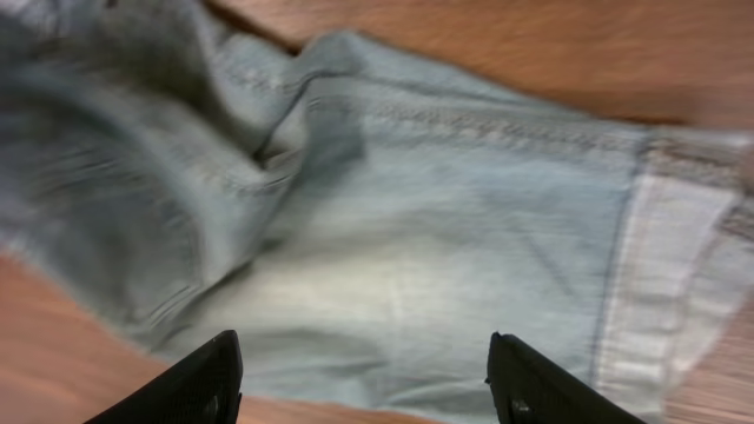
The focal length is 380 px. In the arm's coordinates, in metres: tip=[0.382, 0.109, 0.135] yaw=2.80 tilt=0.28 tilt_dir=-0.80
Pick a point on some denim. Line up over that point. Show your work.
Denim: pixel (333, 200)
Going straight down, the gripper lands at: (435, 198)
Error right in the image ≈ -0.065 m
Error up in the image ≈ -0.007 m
Image right, in the arm's axes = (cos(yaw), sin(yaw)) = (cos(2.80), sin(2.80)) = (-0.942, 0.335)
Image up, in the arm's axes = (-sin(yaw), cos(yaw)) = (-0.335, -0.942)
Move = error right × image right + error up × image up = -0.065 × (-0.942, 0.335) + (-0.007) × (-0.335, -0.942) = (0.064, -0.015) m
Target = tip + move = (0.382, 0.109) + (0.064, -0.015) = (0.446, 0.094) m
Length of the move = √(0.064² + (-0.015)²) = 0.066 m
Lined up already (within 0.02 m)? 0.066 ≥ 0.02, so no
